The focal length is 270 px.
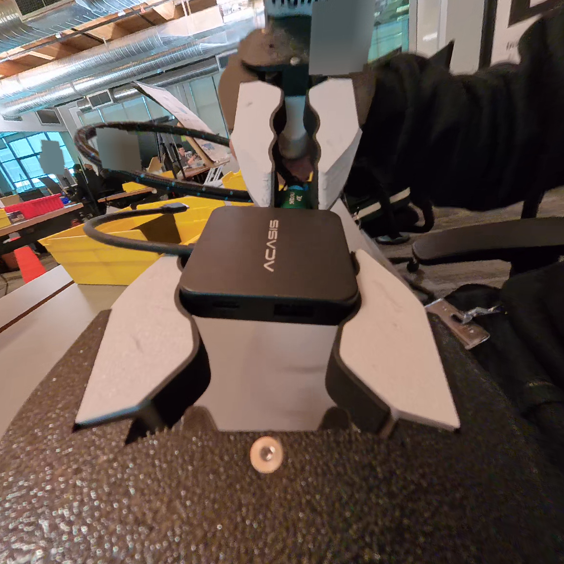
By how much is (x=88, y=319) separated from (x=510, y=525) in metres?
0.464

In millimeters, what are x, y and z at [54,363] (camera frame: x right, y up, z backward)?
(-269, -95, -303)

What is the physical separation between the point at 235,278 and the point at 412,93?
0.264 m

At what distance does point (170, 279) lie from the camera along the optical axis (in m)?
0.099

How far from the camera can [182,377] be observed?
2.65 inches

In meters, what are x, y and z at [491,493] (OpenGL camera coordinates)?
(0.037, -0.037, -0.051)

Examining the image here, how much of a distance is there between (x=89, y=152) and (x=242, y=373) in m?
0.192

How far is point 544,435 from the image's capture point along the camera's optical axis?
200 millimetres

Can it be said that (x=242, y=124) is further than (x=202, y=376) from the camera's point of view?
Yes

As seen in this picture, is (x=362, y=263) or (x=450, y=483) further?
(x=362, y=263)

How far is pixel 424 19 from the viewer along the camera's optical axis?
347.6cm

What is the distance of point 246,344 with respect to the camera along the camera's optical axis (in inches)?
10.51

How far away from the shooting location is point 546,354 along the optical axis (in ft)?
0.743

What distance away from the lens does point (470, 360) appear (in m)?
0.075

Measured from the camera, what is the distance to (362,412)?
70mm

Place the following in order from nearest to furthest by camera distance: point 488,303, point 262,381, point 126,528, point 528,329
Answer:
point 126,528 → point 262,381 → point 528,329 → point 488,303

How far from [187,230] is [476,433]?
0.612 m

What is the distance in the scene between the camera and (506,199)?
0.312 meters

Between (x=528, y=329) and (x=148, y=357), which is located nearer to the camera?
(x=148, y=357)

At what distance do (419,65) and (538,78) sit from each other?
111 mm

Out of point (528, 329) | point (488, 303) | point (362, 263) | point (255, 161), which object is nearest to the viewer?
point (362, 263)

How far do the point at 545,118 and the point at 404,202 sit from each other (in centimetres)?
93.8

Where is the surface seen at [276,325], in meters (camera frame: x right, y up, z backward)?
(-0.008, -0.045, -0.285)
